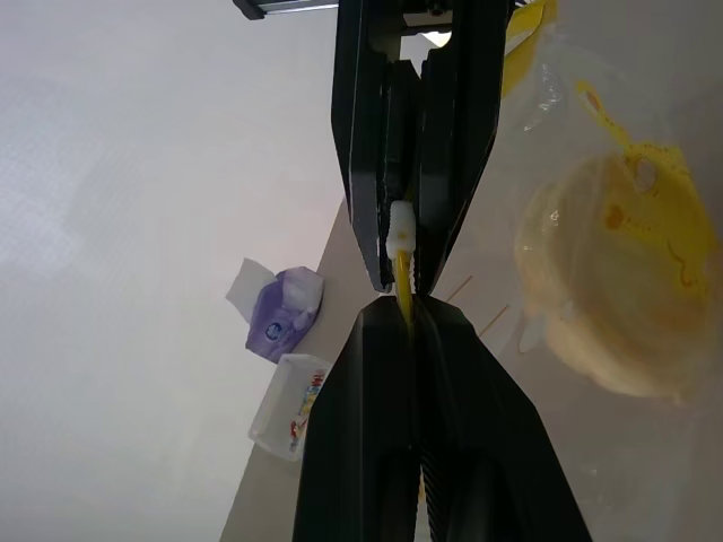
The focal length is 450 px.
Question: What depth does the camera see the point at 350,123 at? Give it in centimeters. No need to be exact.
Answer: Its depth is about 9 centimeters.

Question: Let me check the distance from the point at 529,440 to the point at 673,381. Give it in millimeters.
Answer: Roughly 151 millimeters in a straight line.

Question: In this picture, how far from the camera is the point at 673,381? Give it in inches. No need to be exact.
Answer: The camera is 7 inches from the point at 673,381.

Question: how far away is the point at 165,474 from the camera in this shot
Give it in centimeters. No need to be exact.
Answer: It's roughly 77 centimeters from the lens.

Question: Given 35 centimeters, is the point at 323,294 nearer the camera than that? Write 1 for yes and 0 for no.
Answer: 0

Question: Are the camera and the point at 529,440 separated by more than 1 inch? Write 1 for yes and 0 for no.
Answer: 1

